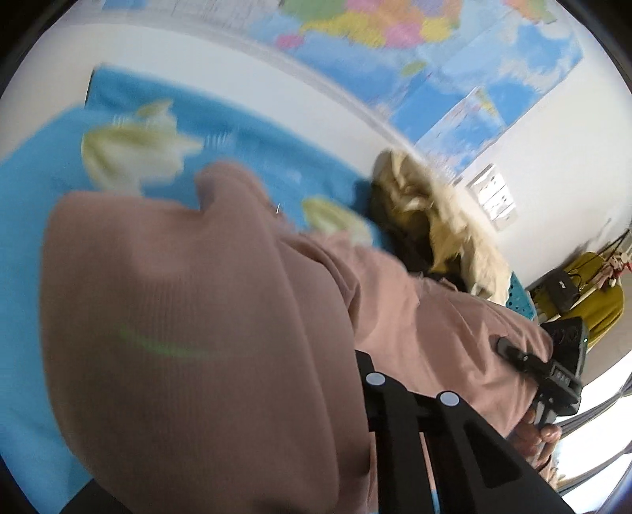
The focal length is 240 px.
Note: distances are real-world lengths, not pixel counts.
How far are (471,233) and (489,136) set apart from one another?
0.770 ft

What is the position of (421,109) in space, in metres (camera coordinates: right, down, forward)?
(0.187, -0.279, 0.334)

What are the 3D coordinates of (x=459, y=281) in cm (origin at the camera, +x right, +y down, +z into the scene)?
(27.7, 2.8, 41.0)

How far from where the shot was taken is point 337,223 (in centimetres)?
35.5

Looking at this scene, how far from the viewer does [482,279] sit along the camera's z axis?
372 millimetres

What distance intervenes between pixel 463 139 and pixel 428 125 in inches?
3.78

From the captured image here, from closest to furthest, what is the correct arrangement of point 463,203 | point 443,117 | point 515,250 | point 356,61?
point 356,61 < point 443,117 < point 463,203 < point 515,250

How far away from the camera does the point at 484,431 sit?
0.153 feet

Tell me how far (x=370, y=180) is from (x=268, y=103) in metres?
0.238

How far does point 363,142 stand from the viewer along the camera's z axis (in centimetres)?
38.3

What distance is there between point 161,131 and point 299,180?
0.226 meters

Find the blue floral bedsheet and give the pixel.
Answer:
(36, 190)

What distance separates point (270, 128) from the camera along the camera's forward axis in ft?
1.112

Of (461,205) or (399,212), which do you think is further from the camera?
(461,205)

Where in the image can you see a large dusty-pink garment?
(198,316)

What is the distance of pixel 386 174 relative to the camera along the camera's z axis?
421mm

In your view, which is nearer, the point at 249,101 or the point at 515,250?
the point at 249,101

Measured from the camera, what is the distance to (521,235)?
0.616m

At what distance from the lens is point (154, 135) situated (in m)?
0.228
